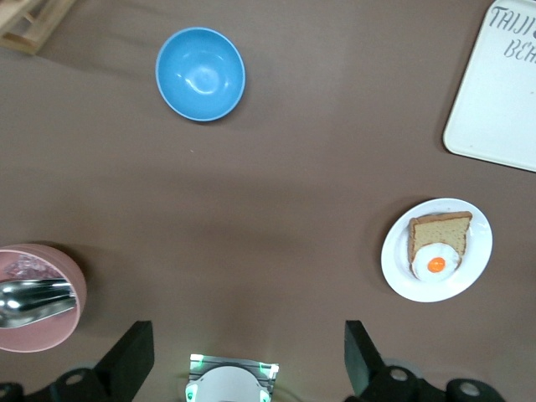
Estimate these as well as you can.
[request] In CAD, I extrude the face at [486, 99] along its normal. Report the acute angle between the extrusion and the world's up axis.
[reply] about 1 deg
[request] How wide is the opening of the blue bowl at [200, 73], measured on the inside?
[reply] about 126 millimeters
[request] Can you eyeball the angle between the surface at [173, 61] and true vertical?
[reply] about 44 deg
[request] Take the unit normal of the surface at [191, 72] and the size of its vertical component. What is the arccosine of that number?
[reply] about 16 deg
